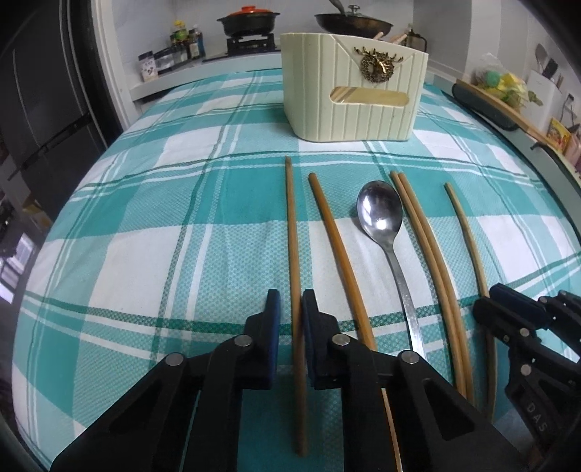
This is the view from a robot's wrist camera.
Which is closer to the camera if you compare the spoon at pixel x=381, y=214 and the checked teal cloth at pixel x=145, y=225? Answer: spoon
Which is nearest the camera out of the spot at x=208, y=243 and the spot at x=411, y=91? Answer: spot at x=208, y=243
Guess how far the cream holder at pixel x=349, y=105 is from the lens. In centimeters, please. Leave out the unit. Answer: 19.6
Depth reading at the spot at x=291, y=92? In centimeters, please. Leave out the unit. Answer: 21.4
depth of the spot at x=339, y=116
In centimeters, please. Leave out the unit. Answer: 20.6
